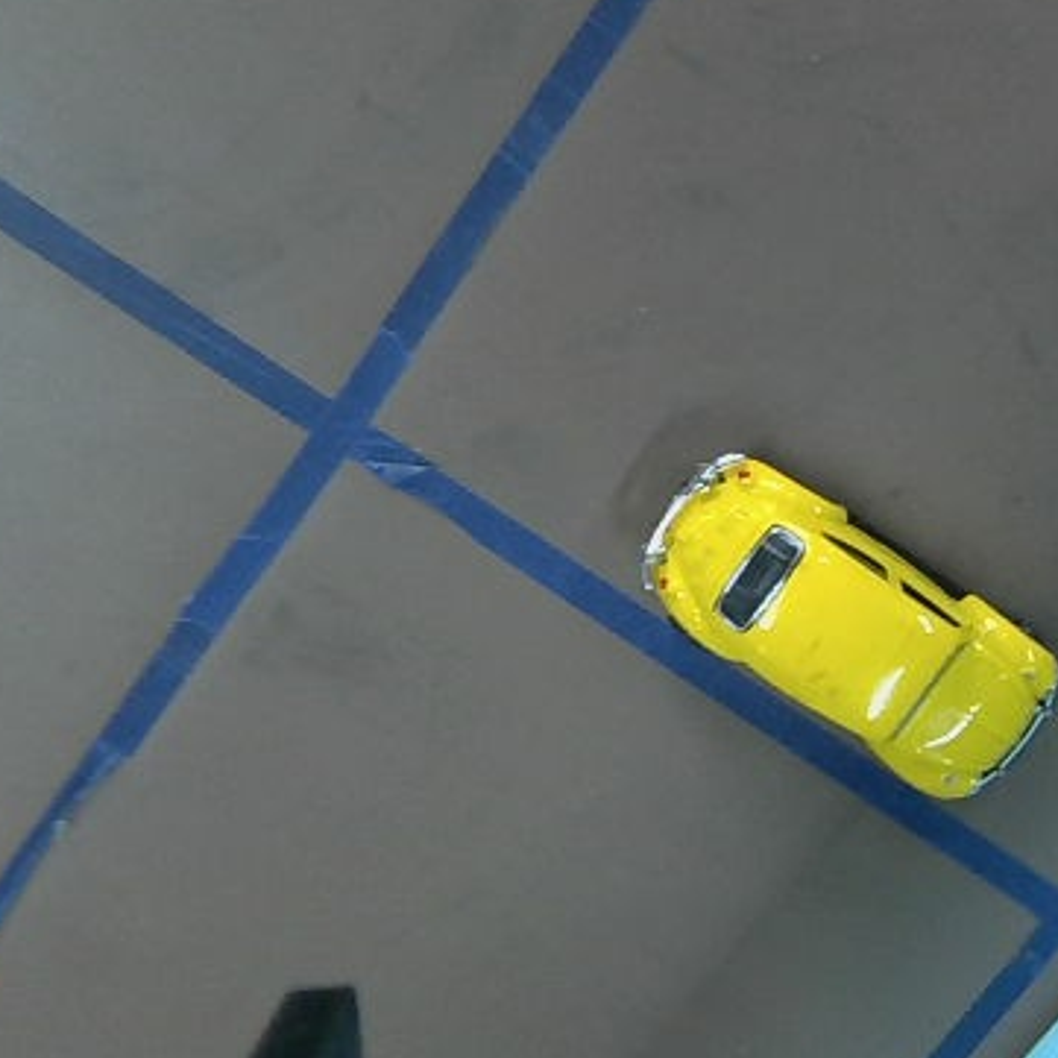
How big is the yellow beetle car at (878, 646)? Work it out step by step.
True size: about 10.9 cm
Edges: (669, 505), (1024, 744)
Apparent size = sqrt((1024 - 669)^2 + (744 - 505)^2) = 428 px
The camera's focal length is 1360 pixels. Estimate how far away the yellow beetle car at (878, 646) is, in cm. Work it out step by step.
Depth = focal length * true size / apparent size = 1360 * 10.9 / 428 = 34.6 cm
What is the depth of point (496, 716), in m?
0.35
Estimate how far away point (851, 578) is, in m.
0.31
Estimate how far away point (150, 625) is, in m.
0.34
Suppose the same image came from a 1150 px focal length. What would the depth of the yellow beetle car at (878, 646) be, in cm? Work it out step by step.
Depth = focal length * true size / apparent size = 1150 * 10.9 / 428 = 29.3 cm
